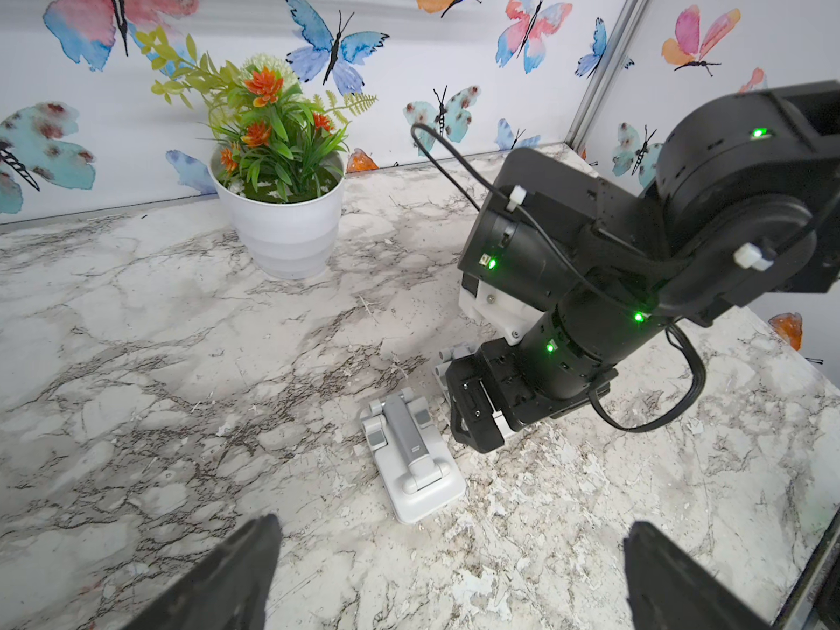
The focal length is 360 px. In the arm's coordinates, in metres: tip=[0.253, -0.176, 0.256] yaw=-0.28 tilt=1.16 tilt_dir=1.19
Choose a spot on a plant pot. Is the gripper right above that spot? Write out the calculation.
Plant pot: pixel (288, 234)
Where the gripper would land: (380, 604)
Offset right in the picture ~ -0.129 m
Offset up in the picture ~ 0.281 m
Picture right, in the arm's axes = (cos(yaw), sin(yaw)) = (cos(-0.28), sin(-0.28)) = (0.961, -0.276)
Picture up, in the arm's axes = (-sin(yaw), cos(yaw)) = (0.276, 0.961)
Move = offset right * picture right + offset up * picture up = -0.129 * (0.961, -0.276) + 0.281 * (0.276, 0.961) = (-0.046, 0.306) m
Target = tip + move = (0.253, -0.176) + (-0.046, 0.306) = (0.207, 0.130) m
Length of the move = sqrt((-0.046)**2 + 0.306**2) = 0.309 m
Lined up (within 0.02 m)? 0.309 >= 0.02, so no
